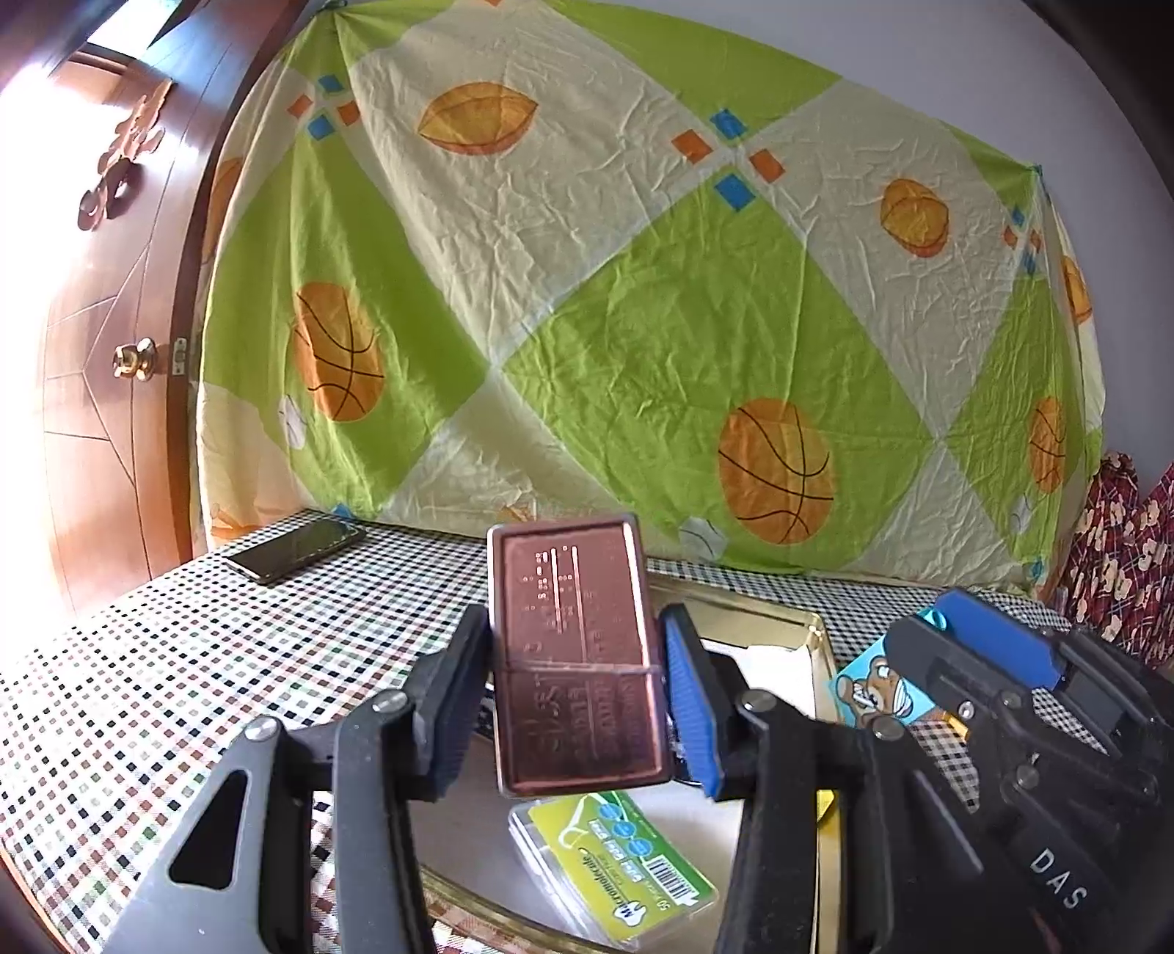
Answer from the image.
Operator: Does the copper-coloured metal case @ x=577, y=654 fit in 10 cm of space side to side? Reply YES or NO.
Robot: YES
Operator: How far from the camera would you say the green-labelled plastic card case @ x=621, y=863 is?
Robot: I'd say 12.2 cm.
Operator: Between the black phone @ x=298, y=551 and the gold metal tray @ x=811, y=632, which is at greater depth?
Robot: Looks like the black phone.
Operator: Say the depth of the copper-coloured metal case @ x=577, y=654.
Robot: The depth is 10.4 cm.
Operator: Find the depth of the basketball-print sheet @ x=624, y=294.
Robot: Maybe 41.3 cm.
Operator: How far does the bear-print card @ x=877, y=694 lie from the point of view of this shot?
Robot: The depth is 11.0 cm.
